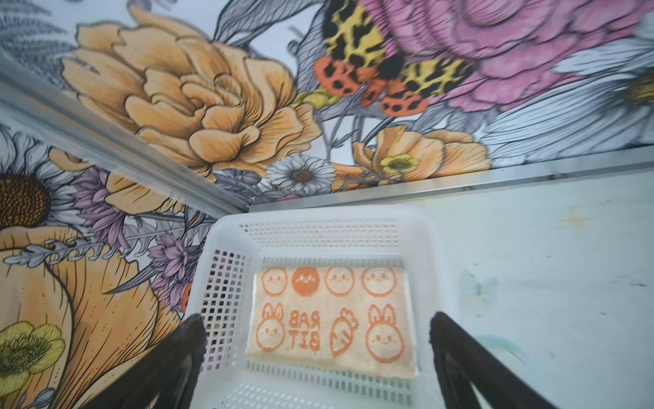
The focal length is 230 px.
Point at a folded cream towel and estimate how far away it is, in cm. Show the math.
Pixel: (332, 319)
Endpoints: (254, 302), (413, 323)
Size in the image = √((413 − 254)² + (323 − 302)²) = 160 px
True size ≈ 25.0 cm
Distance = focal length × true size / size in the image = 230 × 25.0 / 160 = 35.9 cm
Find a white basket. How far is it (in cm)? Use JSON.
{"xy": [435, 276], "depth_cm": 24.9}
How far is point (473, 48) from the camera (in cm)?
20.6
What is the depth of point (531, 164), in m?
0.354
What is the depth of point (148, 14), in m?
0.188
